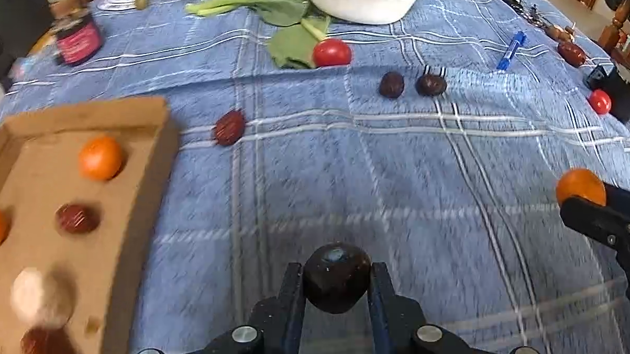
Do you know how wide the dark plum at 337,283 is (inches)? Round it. 1 in
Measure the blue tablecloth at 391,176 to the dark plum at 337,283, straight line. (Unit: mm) 111 mm
